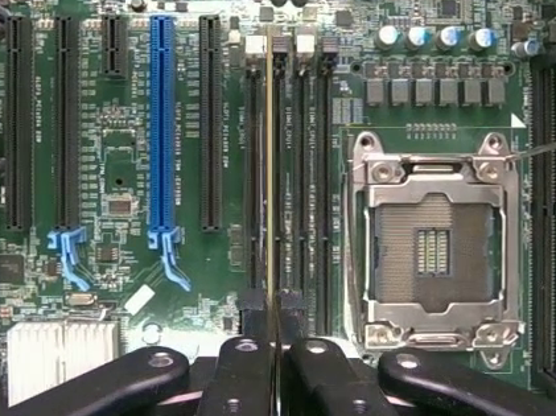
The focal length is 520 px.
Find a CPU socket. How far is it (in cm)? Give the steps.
Position in the image: (433, 230)
Edges: (345, 249), (519, 251)
Size in pixels = sqrt((519 - 345)**2 + (251 - 249)**2) = 174 px
True size ~ 7.7 cm
Distance = focal length * true size / size in pixels = 520 * 7.7 / 174 = 23.0 cm
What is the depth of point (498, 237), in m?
0.225
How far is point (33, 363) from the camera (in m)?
0.214
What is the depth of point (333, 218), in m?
0.224
